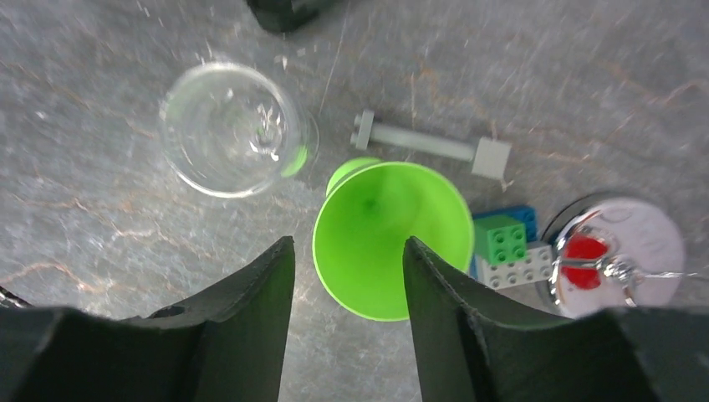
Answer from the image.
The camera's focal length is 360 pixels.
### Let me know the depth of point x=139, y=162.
0.331 metres

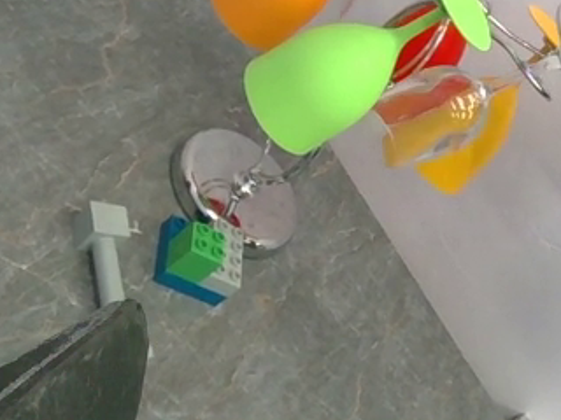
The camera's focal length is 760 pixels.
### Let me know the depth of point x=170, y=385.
0.618 metres

